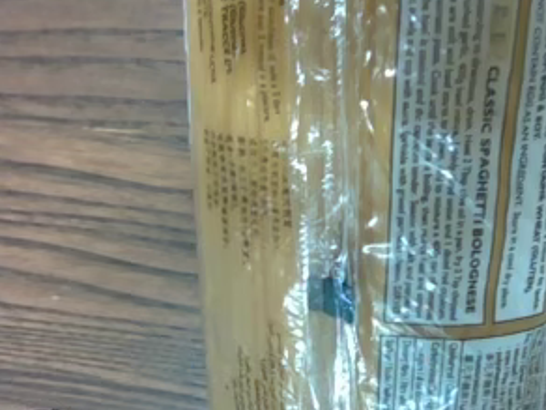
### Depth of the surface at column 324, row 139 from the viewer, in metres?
0.108

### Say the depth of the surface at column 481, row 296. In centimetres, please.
10.8

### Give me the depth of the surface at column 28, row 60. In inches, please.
6.1

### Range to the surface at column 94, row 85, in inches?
6.0

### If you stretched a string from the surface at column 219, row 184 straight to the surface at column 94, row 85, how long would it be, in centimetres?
4.8

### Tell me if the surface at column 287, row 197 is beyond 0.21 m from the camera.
No

